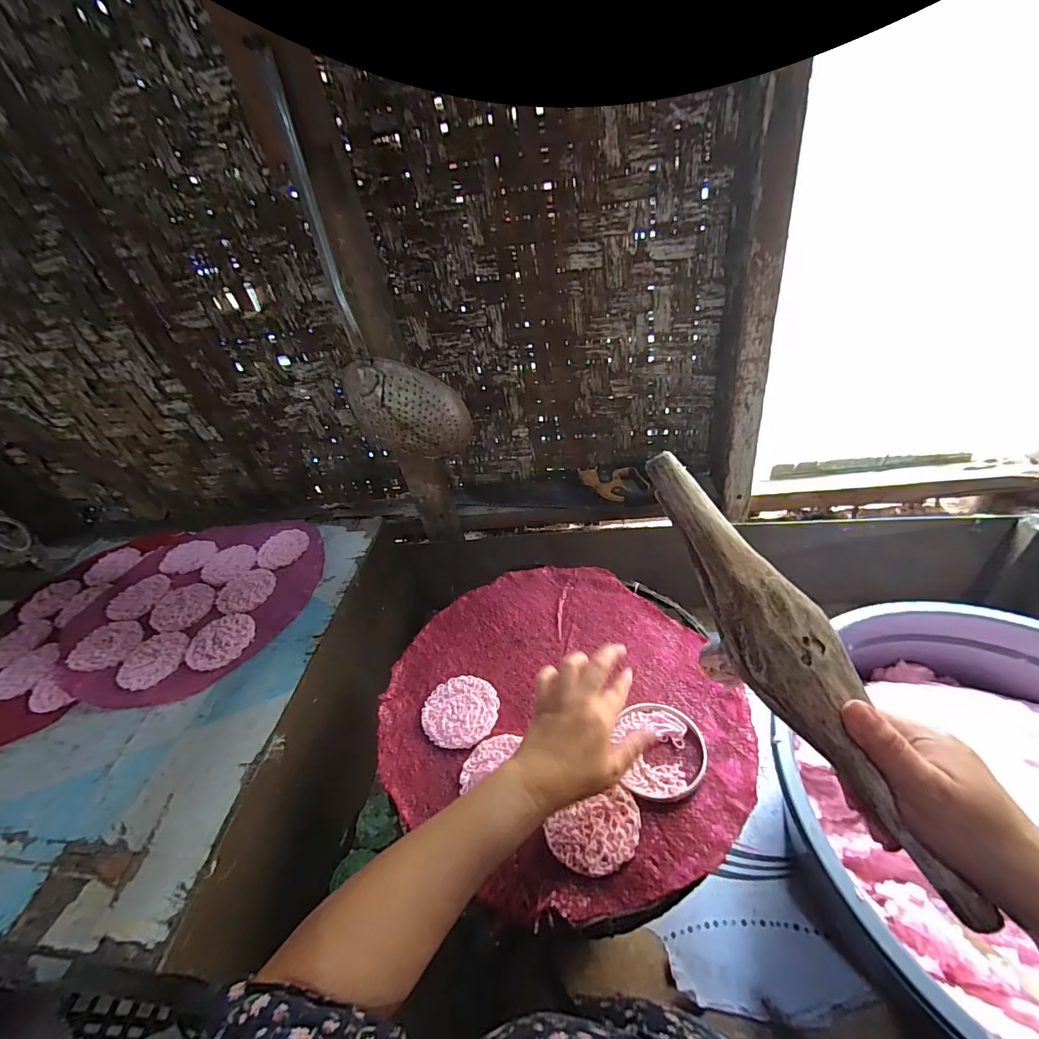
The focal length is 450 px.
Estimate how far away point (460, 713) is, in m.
0.481
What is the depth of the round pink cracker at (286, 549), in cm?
70.5
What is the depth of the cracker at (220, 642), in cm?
57.6
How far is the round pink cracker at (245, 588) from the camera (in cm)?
64.5
